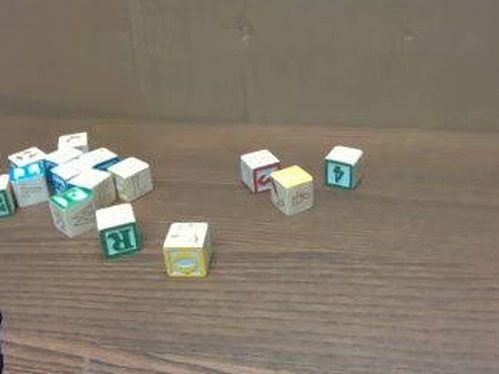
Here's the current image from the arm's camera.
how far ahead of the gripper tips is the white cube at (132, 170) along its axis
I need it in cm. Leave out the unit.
35.7
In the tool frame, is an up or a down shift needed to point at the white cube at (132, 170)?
down
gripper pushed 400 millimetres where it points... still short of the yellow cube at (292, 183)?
no
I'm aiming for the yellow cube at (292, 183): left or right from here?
right
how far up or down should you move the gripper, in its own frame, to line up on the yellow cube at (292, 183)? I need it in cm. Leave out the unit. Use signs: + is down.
14.4
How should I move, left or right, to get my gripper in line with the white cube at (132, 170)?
left
